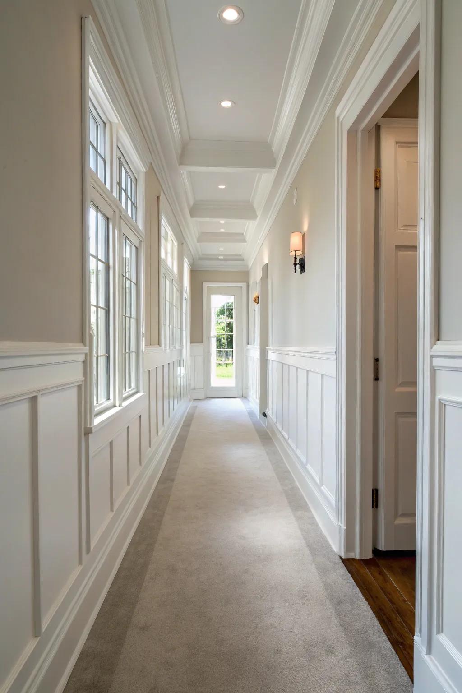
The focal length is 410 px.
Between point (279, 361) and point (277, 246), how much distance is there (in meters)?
1.31

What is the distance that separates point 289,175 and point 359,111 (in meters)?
1.73

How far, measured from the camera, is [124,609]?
1722mm

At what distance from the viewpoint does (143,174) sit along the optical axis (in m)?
3.00

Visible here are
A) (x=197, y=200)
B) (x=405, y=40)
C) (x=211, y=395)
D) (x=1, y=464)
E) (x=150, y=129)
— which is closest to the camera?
(x=1, y=464)

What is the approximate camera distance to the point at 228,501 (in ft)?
9.59

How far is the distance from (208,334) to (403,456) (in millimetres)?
6472

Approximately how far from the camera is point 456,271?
3.84ft

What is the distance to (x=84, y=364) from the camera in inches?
64.3

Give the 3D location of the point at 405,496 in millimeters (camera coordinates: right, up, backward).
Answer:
(936, -806, -2193)

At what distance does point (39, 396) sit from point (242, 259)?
7.33 metres

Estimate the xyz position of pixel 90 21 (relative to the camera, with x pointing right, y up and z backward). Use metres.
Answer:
(-0.57, 1.32, -1.65)

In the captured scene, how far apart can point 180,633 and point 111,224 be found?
194 cm

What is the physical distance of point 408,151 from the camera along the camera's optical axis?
2.17 m

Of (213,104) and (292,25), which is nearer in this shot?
(292,25)

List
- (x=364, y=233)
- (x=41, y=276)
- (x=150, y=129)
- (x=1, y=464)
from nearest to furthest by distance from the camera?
1. (x=1, y=464)
2. (x=41, y=276)
3. (x=364, y=233)
4. (x=150, y=129)

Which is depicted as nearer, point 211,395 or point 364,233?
point 364,233

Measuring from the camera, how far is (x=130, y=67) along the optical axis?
2.29 meters

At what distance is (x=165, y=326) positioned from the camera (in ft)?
14.6

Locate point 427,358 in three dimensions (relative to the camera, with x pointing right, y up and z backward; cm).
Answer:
(62, -4, -129)

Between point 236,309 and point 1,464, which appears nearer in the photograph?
point 1,464

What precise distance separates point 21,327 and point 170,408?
3675mm

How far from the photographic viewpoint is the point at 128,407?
241 cm
